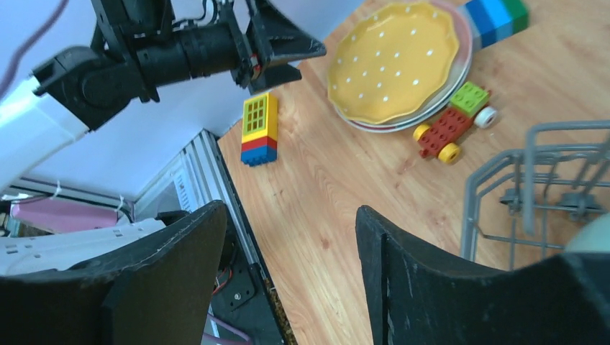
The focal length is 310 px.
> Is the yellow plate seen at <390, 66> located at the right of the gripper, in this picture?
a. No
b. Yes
b.
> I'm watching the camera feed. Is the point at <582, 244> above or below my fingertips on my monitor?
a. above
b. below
b.
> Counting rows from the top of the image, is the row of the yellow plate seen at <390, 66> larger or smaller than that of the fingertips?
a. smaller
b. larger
a.
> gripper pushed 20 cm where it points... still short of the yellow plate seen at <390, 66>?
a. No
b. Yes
b.
